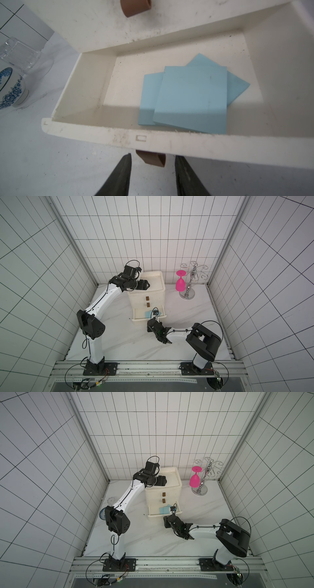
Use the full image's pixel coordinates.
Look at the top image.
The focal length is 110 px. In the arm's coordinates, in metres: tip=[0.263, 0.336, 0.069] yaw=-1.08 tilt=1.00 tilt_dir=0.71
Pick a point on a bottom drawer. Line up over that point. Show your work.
Bottom drawer: pixel (119, 137)
Spot straight below the gripper: (166, 161)
Gap right in the picture ≈ -0.022 m
Gap up in the picture ≈ 0.016 m
Picture right, in the arm's axes = (cos(yaw), sin(yaw)) = (cos(-1.08), sin(-1.08)) = (0.471, -0.882)
Picture up, in the arm's axes = (-sin(yaw), cos(yaw)) = (0.882, 0.471)
Move = gap right · picture right + gap up · picture up = -0.022 · (0.471, -0.882) + 0.016 · (0.882, 0.471) = (0.004, 0.027) m
Target = tip + move = (0.263, 0.336) + (0.004, 0.027) = (0.267, 0.363) m
Length of the move = √(0.004² + 0.027²) = 0.027 m
Already lined up (within 0.02 m)? 0.027 ≥ 0.02, so no
